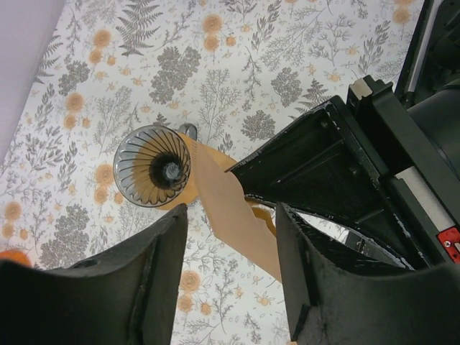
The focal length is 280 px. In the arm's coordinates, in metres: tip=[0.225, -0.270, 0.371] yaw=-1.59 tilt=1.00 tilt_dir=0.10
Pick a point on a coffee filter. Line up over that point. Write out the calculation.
Coffee filter: pixel (230, 208)
Spot straight below the gripper: (238, 210)
Gap right in the image ≈ -0.006 m
Gap up in the image ≈ 0.001 m
Image right, in the arm's axes = (cos(yaw), sin(yaw)) = (cos(-1.59), sin(-1.59)) = (-0.019, -1.000)
Image up, in the arm's axes = (-sin(yaw), cos(yaw)) = (1.000, -0.019)
Move = gap right × image right + gap up × image up = -0.006 × (-0.019, -1.000) + 0.001 × (1.000, -0.019) = (0.001, 0.006) m
Target = tip + move = (0.225, -0.270) + (0.001, 0.006) = (0.226, -0.264) m
Length of the move = √(0.001² + 0.006²) = 0.006 m
Lined up already (within 0.02 m)? 0.006 < 0.02, so yes
